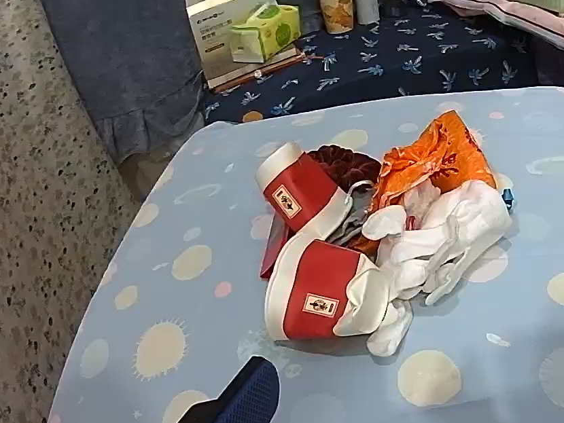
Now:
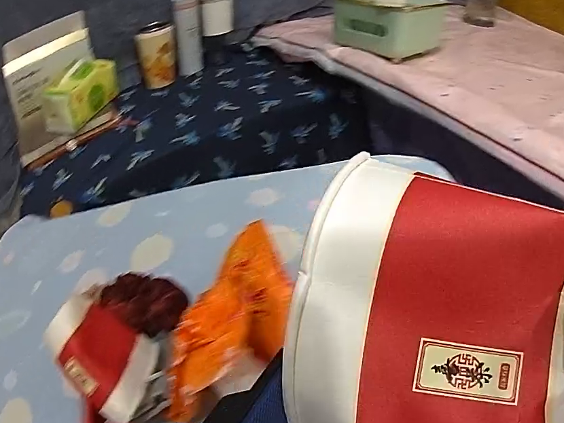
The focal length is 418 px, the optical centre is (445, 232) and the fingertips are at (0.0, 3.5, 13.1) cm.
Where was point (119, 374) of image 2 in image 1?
[320, 207]
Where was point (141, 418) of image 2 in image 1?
[335, 242]
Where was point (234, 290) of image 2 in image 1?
[435, 142]
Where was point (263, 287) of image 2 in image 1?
[454, 152]
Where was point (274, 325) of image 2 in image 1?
[462, 175]
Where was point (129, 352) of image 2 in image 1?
[330, 194]
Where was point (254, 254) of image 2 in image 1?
[449, 129]
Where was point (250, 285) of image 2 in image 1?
[445, 147]
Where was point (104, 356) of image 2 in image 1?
[309, 191]
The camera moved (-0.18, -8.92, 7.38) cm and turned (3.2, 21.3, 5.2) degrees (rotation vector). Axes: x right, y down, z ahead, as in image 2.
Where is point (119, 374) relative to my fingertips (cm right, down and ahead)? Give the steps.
Match in image 1: (320, 207)
Lens distortion: too large to triangulate
Depth: about 21.2 cm
Right of the camera: about -22.6 cm
Down from the camera: about 9.9 cm
From the fingertips = (right, down, depth) - fingertips = (-22.6, 9.9, 21.2) - (0.0, 3.5, 13.1) = (-22.6, 6.4, 8.1) cm
Would the fingertips close on that exact spot? no
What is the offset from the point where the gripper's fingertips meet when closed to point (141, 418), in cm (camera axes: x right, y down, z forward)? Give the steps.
Match in image 1: (335, 242)
Lens distortion: too large to triangulate
Depth: about 21.3 cm
Right of the camera: about -21.3 cm
Down from the camera: about 13.0 cm
From the fingertips = (right, down, depth) - fingertips = (-21.3, 13.0, 21.3) - (0.0, 3.5, 13.1) = (-21.3, 9.5, 8.2) cm
Would the fingertips close on that exact spot? no
